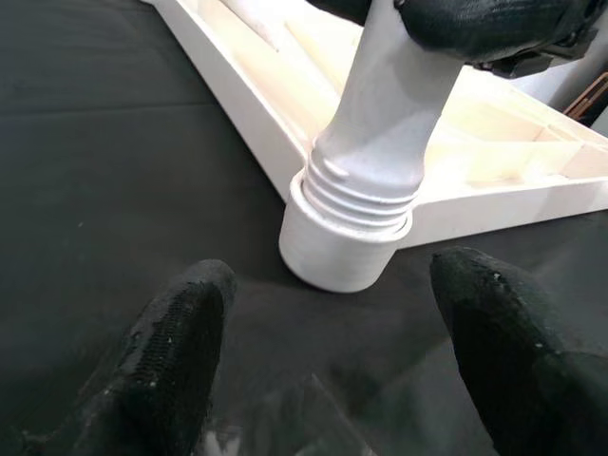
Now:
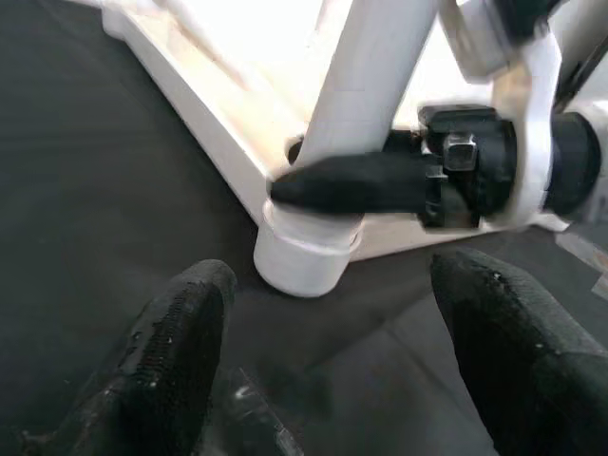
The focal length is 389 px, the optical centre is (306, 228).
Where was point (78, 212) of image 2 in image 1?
[113, 198]
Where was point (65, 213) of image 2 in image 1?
[99, 199]
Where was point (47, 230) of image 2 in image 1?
[83, 218]
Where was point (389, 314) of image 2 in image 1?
hidden
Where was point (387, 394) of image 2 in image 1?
[448, 402]
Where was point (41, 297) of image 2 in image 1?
[78, 293]
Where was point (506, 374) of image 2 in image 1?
on the gripper
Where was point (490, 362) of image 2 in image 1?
on the gripper
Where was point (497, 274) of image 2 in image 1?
on the gripper
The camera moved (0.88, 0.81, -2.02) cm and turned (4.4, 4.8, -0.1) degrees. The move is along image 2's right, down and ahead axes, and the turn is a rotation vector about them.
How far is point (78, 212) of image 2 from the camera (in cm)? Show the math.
Match in image 1: (113, 198)
Lens distortion: small
Without the rotation = (113, 198) rotated by (-4.4, -4.8, 0.1) degrees = (71, 227)
Shift in y = 227 − 212 = 15 px
Pixels from centre = 227 − 228 = -1 px
Depth = (focal length × move down − pixels from centre × move ahead) ÷ shift = (389 × 0.81 − (-1) × (-2.02)) ÷ 15 = (315.09 − 2.02) ÷ 15 = 313.07 ÷ 15 = 20.9 cm
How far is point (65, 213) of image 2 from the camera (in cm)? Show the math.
Match in image 1: (99, 199)
Lens distortion: small
Without the rotation = (99, 199) rotated by (-4.4, -4.8, 0.1) degrees = (56, 228)
Shift in y = 228 − 213 = 15 px
Pixels from centre = 228 − 228 = 0 px
Depth = (focal length × move down − pixels from centre × move ahead) ÷ shift = (389 × 0.81 − 0 × (-2.02)) ÷ 15 = (315.09 − 0) ÷ 15 = 315.09 ÷ 15 = 21.0 cm
